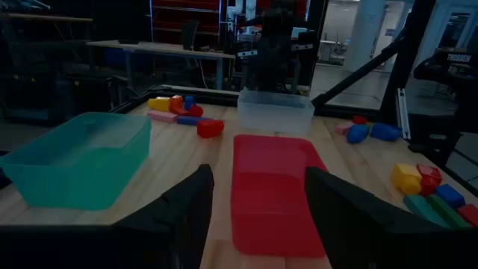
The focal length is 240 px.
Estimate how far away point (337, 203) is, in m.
0.079
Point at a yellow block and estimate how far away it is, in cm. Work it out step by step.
Position in the image: (158, 104)
Edge pixels: (148, 104), (169, 104)
Span in pixels = 169 - 148 = 21 px
Real span: about 5.6 cm
Distance = focal length * real span / span in pixels = 240 * 5.6 / 21 = 64.0 cm
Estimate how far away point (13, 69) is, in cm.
239.4
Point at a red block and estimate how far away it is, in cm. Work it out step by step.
Position in the image: (210, 126)
Edge pixels: (197, 128), (222, 128)
Span in pixels = 222 - 197 = 25 px
Real span: about 5.7 cm
Distance = focal length * real span / span in pixels = 240 * 5.7 / 25 = 54.7 cm
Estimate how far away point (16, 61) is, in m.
2.548
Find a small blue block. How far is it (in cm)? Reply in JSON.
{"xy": [449, 194], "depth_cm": 35.0}
